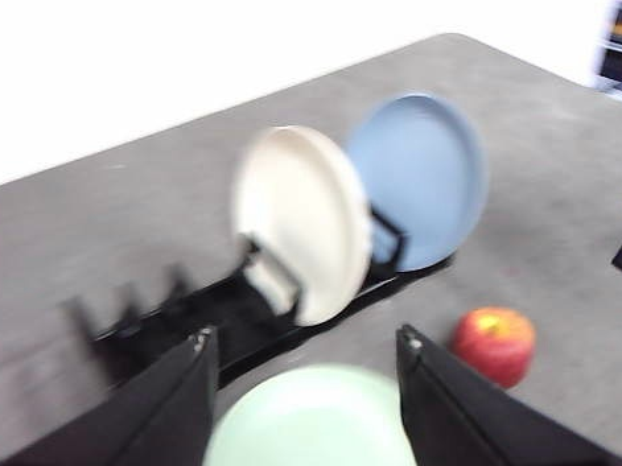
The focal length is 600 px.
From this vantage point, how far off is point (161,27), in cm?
84.1 cm.
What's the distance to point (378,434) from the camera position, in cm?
53.4 cm.
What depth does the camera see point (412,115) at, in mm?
670 mm.
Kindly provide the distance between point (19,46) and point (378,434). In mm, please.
622 mm.
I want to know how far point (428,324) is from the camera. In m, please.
0.636 m.
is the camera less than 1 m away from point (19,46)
Yep.
